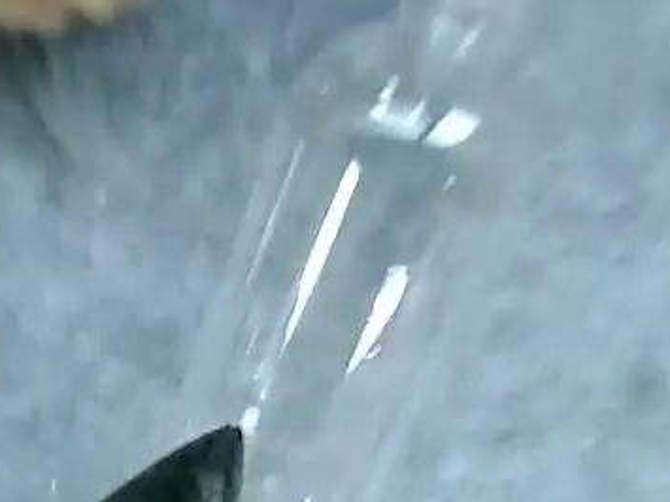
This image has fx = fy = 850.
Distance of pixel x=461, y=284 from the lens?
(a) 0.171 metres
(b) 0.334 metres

a

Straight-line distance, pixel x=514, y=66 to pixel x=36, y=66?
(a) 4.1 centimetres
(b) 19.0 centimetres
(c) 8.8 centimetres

c

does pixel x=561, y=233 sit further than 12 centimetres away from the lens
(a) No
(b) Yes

b

